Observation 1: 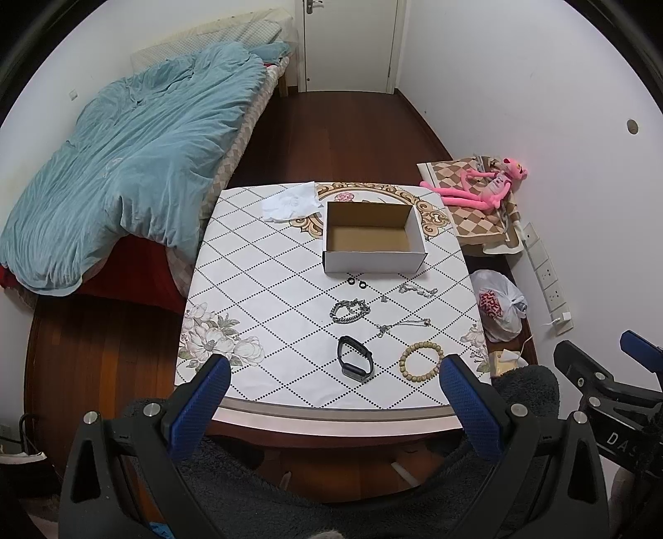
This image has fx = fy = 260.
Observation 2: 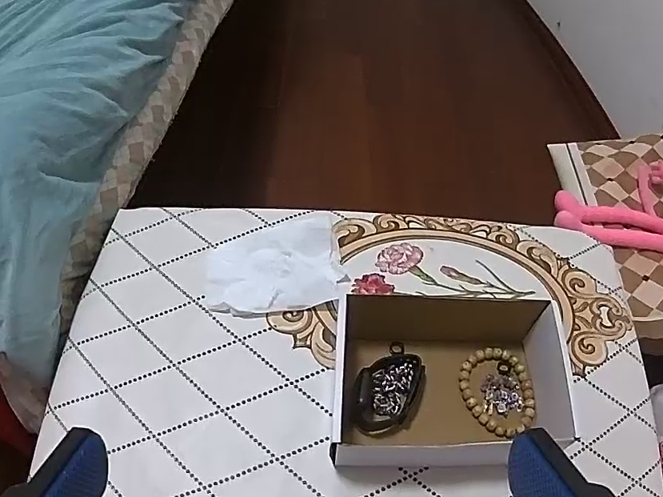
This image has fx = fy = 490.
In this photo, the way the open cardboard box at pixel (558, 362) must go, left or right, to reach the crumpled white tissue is left.
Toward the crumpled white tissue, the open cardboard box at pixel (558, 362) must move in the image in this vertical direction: up.
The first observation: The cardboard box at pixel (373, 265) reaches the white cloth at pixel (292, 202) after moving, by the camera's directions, 16.4 cm to the left, 15.2 cm up and 10.0 cm forward.
